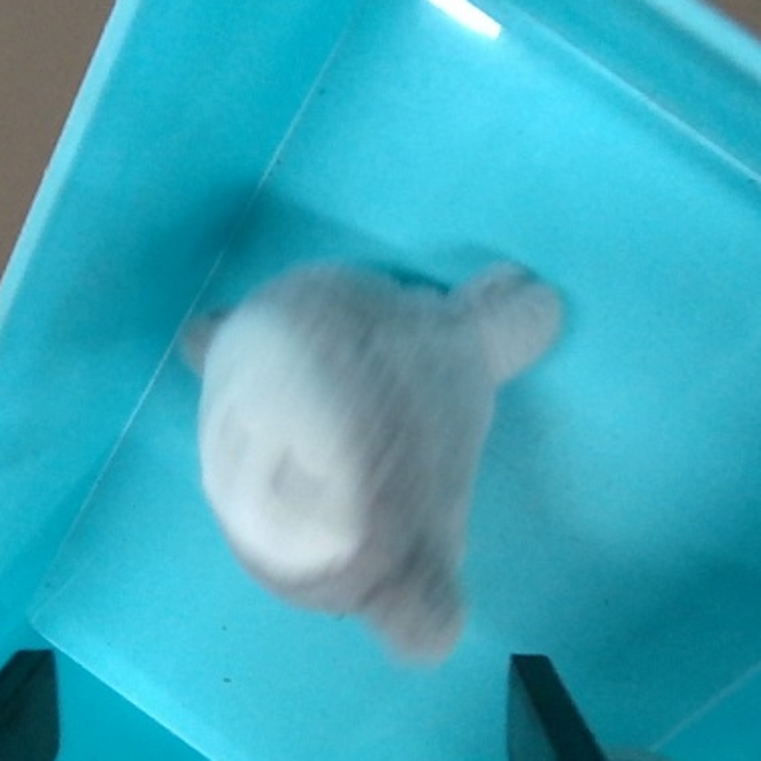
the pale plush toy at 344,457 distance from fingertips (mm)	53
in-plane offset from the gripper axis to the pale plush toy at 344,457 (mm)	13 to the right, then 50 up
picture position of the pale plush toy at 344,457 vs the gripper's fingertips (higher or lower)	higher
